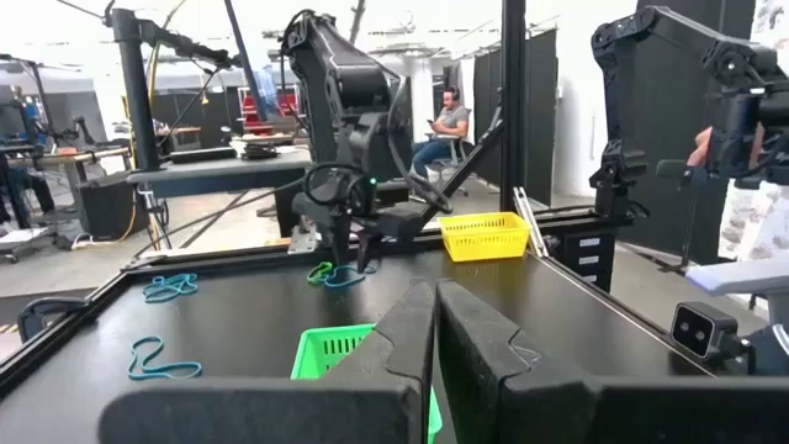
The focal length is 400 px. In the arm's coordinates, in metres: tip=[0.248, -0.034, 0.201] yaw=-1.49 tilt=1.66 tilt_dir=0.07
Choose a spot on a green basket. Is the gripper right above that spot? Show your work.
Green basket: pixel (329, 343)
Where the gripper would land: below the picture
Gap right in the picture ≈ -0.088 m
Gap up in the picture ≈ 0.260 m
Picture right, in the arm's axes = (cos(yaw), sin(yaw)) = (cos(-1.49), sin(-1.49)) = (0.081, -0.997)
Picture up, in the arm's axes = (-sin(yaw), cos(yaw)) = (0.997, 0.081)
Move = gap right × picture right + gap up × picture up = -0.088 × (0.081, -0.997) + 0.260 × (0.997, 0.081) = (0.252, 0.109) m
New position = tip + move = (0.248, -0.034) + (0.252, 0.109) = (0.500, 0.075) m
Distance to move = √(0.252² + 0.109²) = 0.275 m
Lined up (within 0.02 m)? 0.275 ≥ 0.02, so no
